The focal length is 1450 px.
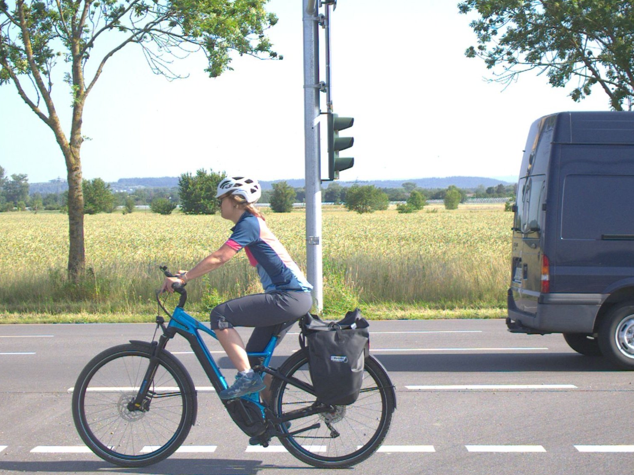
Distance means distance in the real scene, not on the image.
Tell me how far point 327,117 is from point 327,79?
64 cm

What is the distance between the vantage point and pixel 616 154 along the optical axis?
46.9 ft

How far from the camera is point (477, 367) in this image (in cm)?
1497

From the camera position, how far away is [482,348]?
1714cm

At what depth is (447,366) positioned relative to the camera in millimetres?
14948

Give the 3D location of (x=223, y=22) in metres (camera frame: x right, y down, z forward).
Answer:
(-2.05, -4.67, 31.62)

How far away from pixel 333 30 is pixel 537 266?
11.7 meters

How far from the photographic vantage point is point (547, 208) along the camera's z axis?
14231 mm

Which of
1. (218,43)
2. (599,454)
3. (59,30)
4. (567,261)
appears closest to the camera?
(599,454)

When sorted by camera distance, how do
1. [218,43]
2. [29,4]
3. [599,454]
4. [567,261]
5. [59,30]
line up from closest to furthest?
[599,454] < [567,261] < [29,4] < [218,43] < [59,30]

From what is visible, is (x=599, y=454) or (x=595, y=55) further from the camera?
(x=595, y=55)

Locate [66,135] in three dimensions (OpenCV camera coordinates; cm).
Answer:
(-569, -230, 3285)

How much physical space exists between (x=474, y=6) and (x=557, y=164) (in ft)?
70.5

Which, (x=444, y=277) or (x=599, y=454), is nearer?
(x=599, y=454)

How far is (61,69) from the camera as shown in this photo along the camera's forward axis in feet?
109

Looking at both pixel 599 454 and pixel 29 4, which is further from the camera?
pixel 29 4

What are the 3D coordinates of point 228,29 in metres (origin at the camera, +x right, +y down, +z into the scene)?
(-2.05, -4.80, 33.47)

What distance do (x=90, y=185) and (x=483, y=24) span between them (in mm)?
10305

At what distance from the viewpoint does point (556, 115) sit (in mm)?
14383

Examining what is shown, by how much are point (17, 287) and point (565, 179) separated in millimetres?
21228

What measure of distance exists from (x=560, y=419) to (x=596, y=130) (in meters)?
4.36

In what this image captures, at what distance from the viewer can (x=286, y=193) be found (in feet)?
27.5

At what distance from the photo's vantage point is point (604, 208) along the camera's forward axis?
14.3 metres
